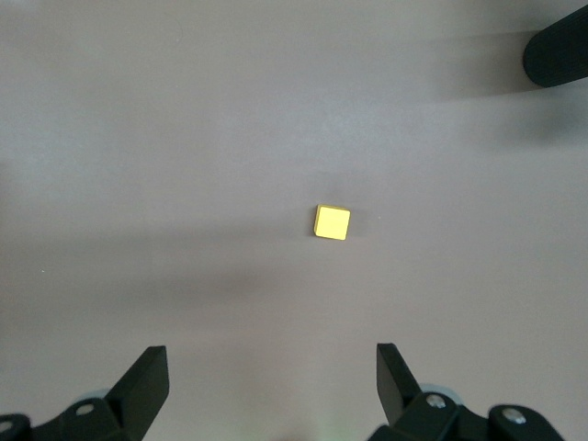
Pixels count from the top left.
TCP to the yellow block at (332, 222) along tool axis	432 mm
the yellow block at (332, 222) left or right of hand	Right
